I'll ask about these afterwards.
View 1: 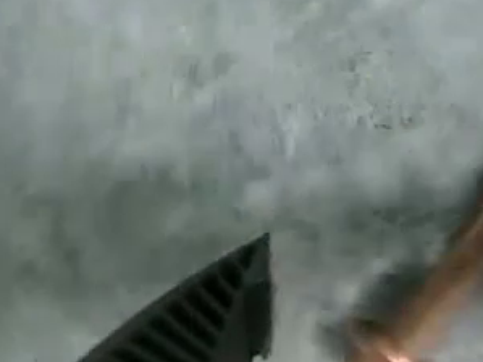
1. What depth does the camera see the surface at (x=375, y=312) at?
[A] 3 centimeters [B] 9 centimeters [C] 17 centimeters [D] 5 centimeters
[C]
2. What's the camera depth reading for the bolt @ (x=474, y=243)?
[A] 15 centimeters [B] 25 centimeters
[A]
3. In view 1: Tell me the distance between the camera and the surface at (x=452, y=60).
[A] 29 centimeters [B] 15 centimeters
[B]
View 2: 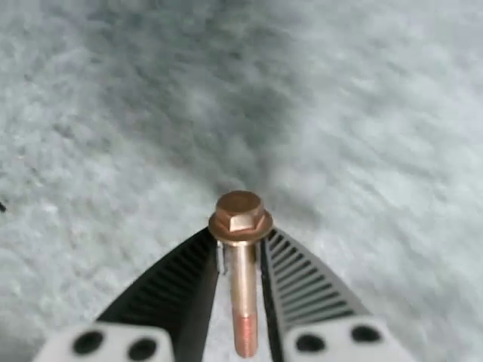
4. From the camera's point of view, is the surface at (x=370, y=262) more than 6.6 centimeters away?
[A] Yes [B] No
[A]
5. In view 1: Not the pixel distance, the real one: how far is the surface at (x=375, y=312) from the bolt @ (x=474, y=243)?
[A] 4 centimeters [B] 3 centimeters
[B]
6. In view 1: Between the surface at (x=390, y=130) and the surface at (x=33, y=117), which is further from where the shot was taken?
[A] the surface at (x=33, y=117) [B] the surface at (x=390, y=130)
[A]
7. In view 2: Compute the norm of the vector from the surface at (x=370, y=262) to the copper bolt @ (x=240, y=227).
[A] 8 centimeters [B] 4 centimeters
[A]
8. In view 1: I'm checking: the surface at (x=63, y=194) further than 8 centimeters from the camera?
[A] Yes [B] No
[A]
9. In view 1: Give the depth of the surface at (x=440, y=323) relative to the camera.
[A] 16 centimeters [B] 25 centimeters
[A]
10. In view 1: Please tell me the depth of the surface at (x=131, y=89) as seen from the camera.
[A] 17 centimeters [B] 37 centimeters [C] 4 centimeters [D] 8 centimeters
[A]
